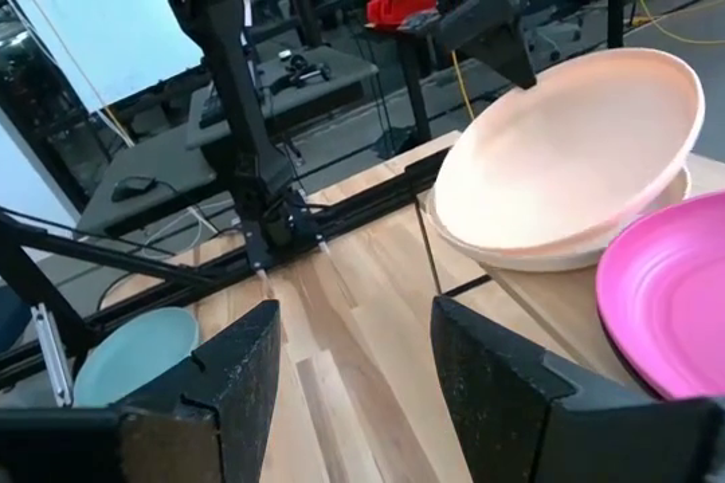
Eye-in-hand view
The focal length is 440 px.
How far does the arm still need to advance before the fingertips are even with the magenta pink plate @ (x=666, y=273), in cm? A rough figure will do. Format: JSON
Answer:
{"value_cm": 13}
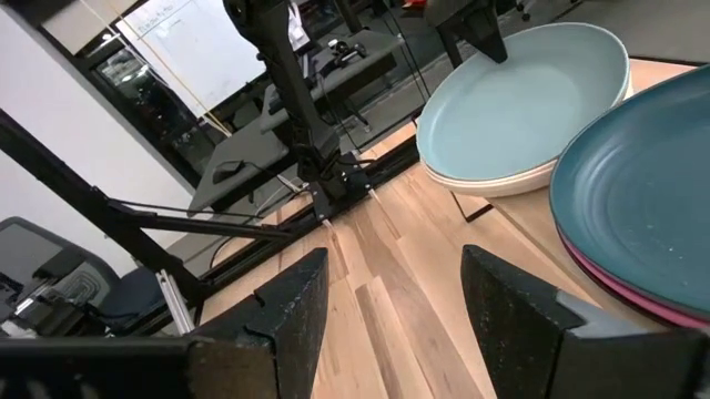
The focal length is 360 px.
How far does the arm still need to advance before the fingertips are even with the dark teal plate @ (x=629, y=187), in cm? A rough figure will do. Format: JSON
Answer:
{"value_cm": 11}
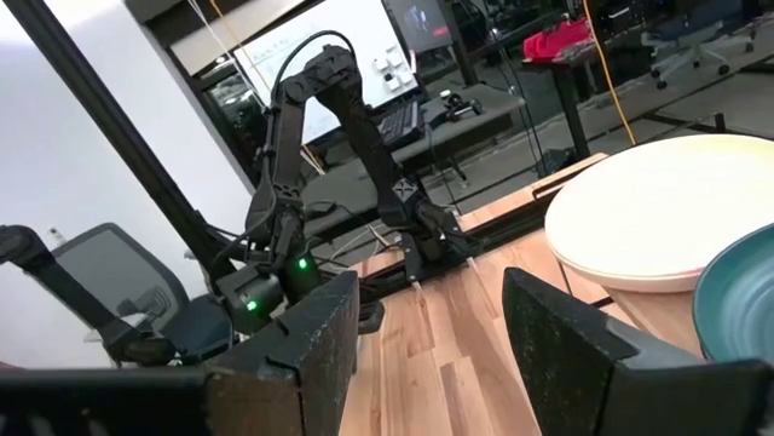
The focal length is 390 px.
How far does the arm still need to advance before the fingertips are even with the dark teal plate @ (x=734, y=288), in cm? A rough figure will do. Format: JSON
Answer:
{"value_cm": 10}
